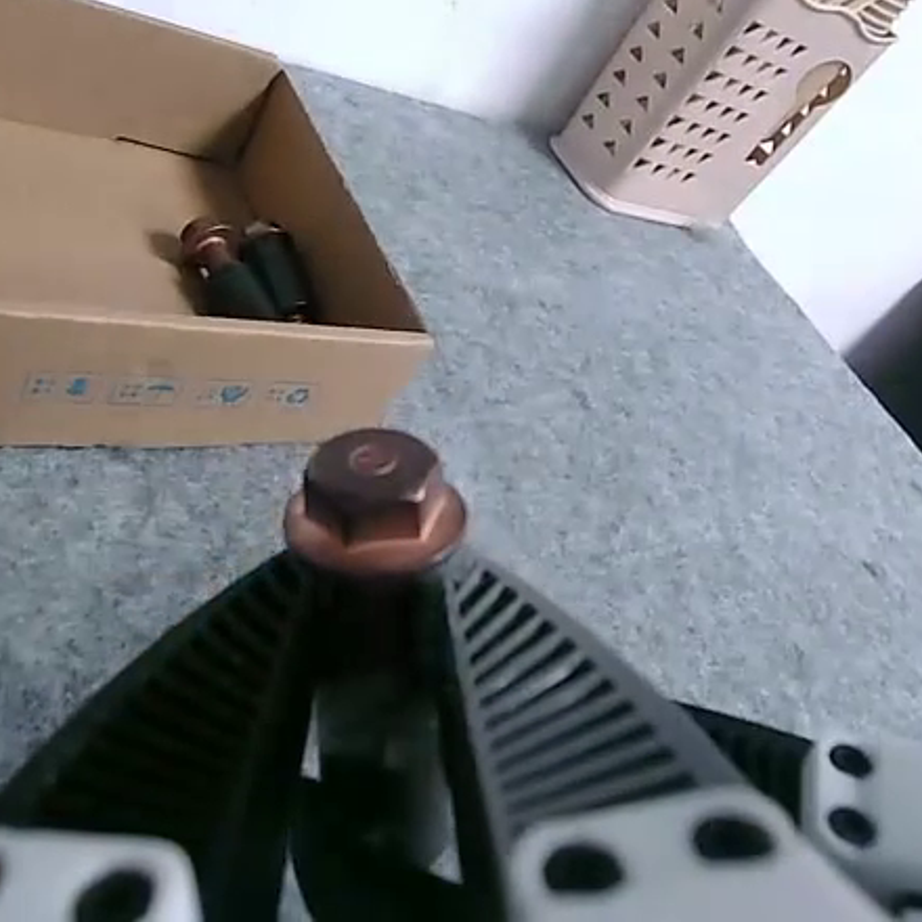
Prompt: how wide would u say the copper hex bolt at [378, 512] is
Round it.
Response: 0.02 metres

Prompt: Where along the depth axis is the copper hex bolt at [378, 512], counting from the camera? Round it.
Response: 0.12 metres

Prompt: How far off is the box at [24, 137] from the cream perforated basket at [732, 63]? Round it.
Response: 0.36 metres

